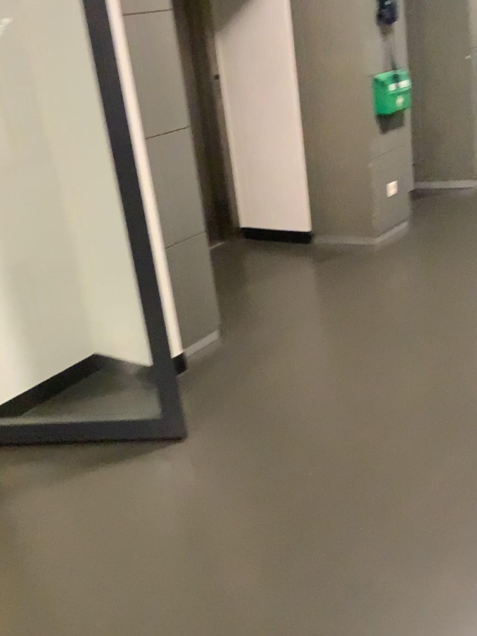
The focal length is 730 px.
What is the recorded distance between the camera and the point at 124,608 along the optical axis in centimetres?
204

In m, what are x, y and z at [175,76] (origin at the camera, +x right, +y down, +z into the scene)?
(-0.29, -1.13, 3.37)

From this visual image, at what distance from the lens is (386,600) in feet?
6.35

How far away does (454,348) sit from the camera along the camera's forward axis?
3.24 metres

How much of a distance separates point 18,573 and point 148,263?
1.17 metres

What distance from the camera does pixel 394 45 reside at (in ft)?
15.2

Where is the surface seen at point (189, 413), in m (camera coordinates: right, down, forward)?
(-0.21, 0.40, 3.04)

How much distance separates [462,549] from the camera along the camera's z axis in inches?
81.7

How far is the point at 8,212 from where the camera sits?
10.3 ft

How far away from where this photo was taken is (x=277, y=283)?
174 inches

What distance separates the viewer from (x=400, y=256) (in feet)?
15.0

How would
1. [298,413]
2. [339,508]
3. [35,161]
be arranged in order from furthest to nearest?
[35,161] > [298,413] > [339,508]

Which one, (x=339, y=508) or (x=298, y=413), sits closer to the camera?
(x=339, y=508)

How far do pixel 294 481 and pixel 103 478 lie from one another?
28.0 inches

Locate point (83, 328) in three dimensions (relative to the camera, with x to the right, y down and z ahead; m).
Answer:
(-0.75, 0.05, 3.49)

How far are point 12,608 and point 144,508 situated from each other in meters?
0.54

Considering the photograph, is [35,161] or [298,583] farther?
[35,161]

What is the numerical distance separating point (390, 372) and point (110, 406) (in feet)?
4.02

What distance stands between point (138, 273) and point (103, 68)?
29.5 inches

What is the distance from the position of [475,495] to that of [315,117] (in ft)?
10.5

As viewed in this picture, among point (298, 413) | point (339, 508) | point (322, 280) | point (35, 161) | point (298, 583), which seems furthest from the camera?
point (322, 280)

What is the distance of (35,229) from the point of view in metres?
3.25
